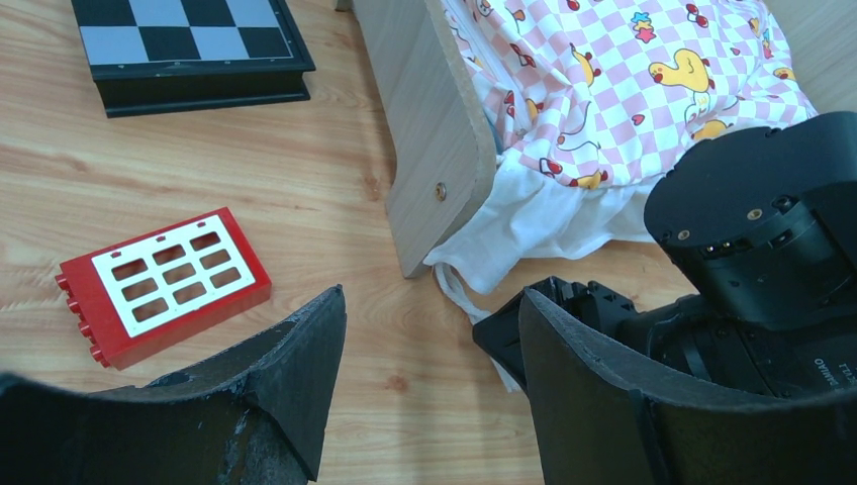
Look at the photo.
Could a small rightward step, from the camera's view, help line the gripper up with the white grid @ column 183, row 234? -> no
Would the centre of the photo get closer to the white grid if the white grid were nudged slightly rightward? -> yes
